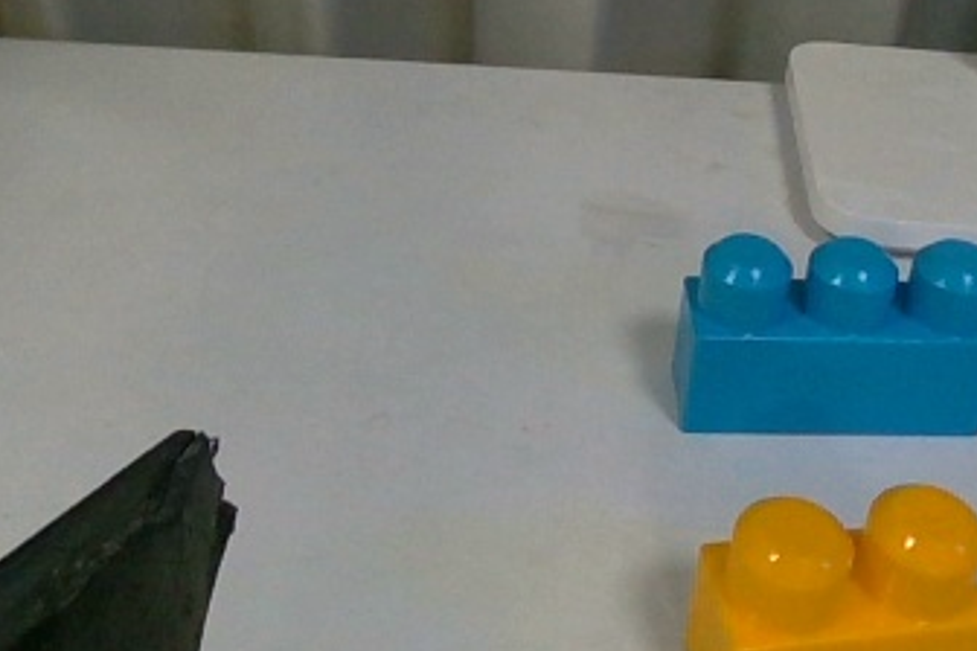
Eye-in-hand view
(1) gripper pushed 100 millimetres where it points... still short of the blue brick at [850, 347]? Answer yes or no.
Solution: yes
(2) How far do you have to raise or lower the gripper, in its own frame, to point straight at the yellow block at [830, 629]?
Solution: down by 133 millimetres
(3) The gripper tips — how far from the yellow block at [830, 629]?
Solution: 174 millimetres
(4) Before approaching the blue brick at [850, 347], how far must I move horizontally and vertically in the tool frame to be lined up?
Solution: right by 71 millimetres, down by 130 millimetres
